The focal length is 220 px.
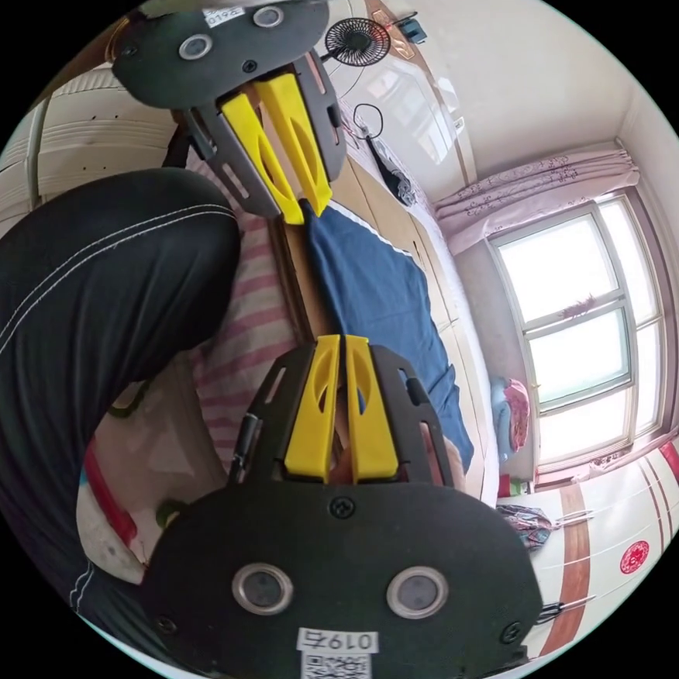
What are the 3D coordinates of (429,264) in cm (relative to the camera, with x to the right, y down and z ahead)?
(42.3, -34.8, 93.7)

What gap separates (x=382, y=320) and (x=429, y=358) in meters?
0.190

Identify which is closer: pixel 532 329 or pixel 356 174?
pixel 356 174

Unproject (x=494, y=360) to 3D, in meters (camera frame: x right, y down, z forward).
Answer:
(2.124, 0.294, 2.563)

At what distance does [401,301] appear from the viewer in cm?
42.3

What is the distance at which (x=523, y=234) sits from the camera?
224.7cm

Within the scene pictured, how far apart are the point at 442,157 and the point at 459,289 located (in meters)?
1.375

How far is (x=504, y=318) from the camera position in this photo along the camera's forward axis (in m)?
2.436

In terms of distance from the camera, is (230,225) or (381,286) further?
(381,286)

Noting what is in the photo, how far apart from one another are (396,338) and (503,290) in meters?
2.954

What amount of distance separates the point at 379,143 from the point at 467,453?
1579mm

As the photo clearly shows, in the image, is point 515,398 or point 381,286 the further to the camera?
point 515,398

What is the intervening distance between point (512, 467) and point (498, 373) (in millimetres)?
1612

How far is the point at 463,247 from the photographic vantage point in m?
2.403

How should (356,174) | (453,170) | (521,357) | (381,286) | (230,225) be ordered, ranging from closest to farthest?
(230,225) < (381,286) < (356,174) < (453,170) < (521,357)

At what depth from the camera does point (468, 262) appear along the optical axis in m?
2.513

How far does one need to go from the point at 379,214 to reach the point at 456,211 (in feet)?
8.543

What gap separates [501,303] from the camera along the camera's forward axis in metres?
2.425

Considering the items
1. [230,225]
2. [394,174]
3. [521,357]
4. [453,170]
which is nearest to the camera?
[230,225]

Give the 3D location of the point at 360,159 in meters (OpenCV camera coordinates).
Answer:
(0.081, -0.702, 0.681)

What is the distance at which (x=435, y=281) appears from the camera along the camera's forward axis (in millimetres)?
918

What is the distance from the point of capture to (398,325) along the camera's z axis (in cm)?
38.4

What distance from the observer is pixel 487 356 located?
2604 mm
